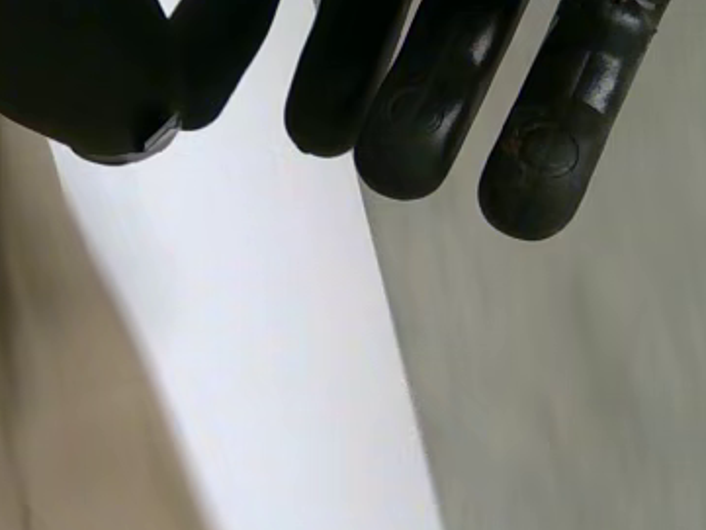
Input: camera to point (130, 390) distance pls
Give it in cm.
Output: about 32.4 cm
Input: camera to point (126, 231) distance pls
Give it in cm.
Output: about 34.7 cm
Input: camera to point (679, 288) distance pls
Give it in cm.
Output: about 61.0 cm
